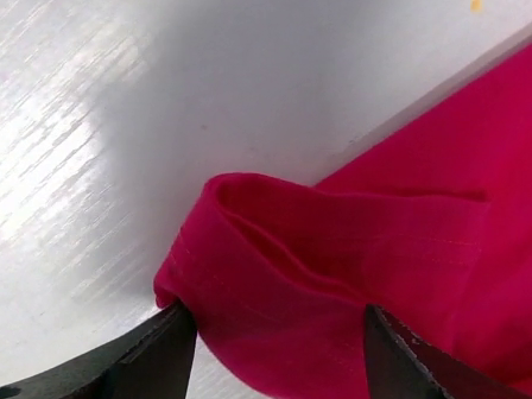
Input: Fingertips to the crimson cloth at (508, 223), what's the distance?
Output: 8.6 centimetres
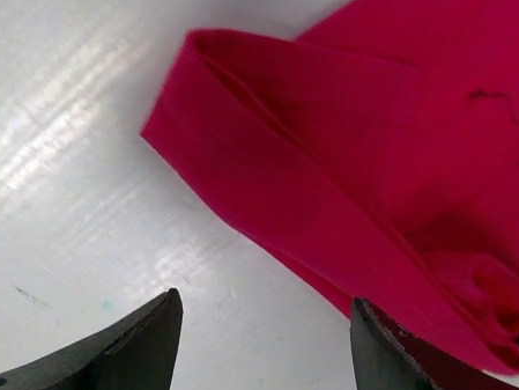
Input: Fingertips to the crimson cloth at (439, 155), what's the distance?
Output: 12.0 centimetres
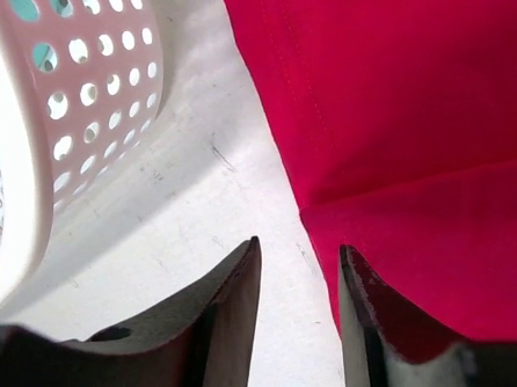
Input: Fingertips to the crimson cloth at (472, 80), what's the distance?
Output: 7.7 centimetres
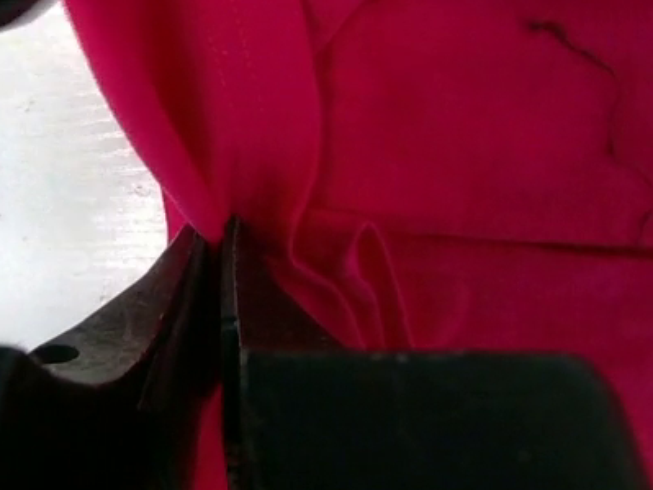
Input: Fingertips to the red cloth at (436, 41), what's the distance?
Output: 6.4 centimetres
